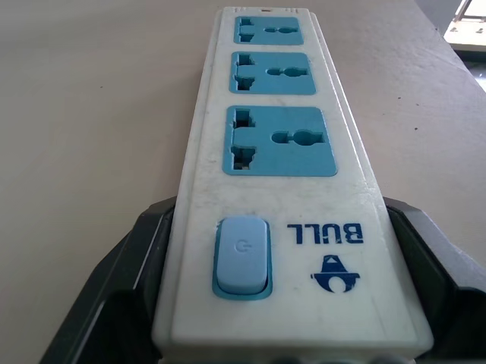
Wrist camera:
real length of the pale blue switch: 1.8 centimeters
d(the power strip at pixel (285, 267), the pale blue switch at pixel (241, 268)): 1.1 centimeters
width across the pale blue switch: 1.1 centimeters
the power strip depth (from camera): 6.9 centimeters
